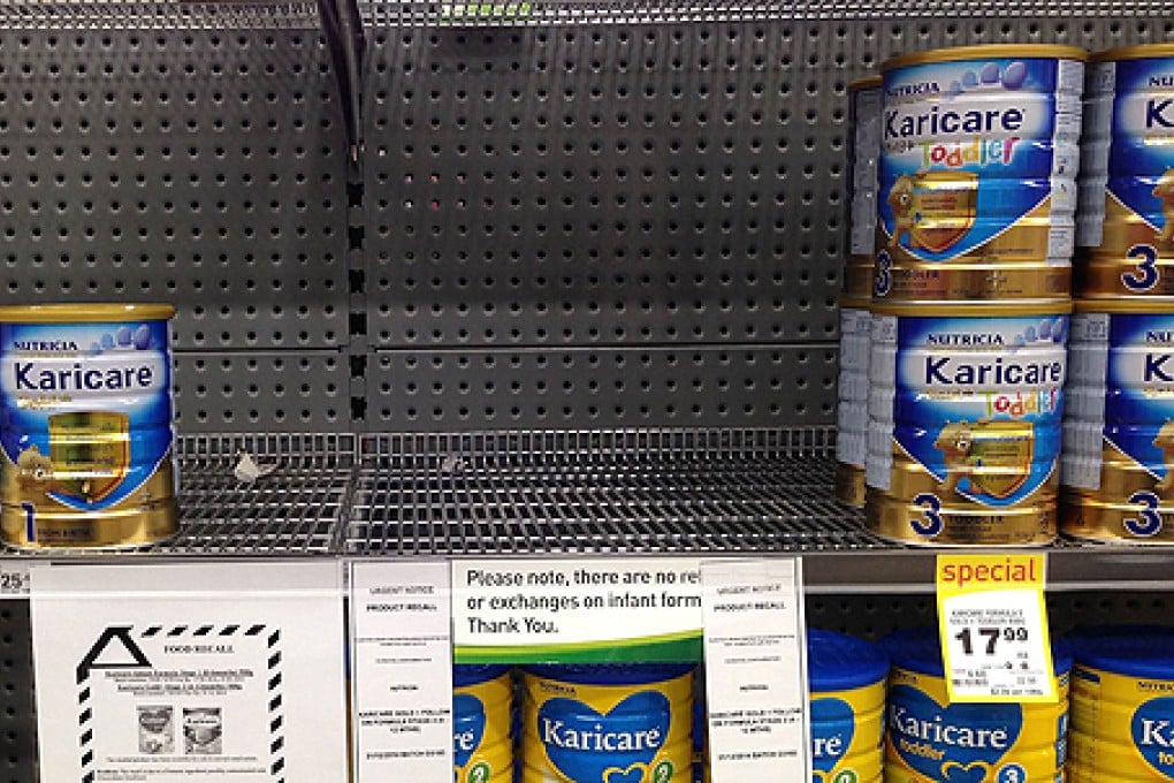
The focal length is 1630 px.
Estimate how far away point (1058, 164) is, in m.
1.062
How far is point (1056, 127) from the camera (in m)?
1.057
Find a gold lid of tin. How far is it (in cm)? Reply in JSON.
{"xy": [986, 53], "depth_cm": 104.4}
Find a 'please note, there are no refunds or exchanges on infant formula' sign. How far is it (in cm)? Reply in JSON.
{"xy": [577, 609], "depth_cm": 105.1}
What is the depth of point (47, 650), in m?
1.046
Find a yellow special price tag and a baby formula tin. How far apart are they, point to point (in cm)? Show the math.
Yellow special price tag: at (995, 628), depth ~ 106.0 cm
Baby formula tin: at (980, 174), depth ~ 105.5 cm
Offset in the image plane ~ 29.5 cm
Depth offset = 106.0 - 105.5 = 0.5 cm
Total distance = sqrt(offset in the image plane**2 + depth offset**2) = sqrt(29.5**2 + 0.5**2) = 29.5 cm
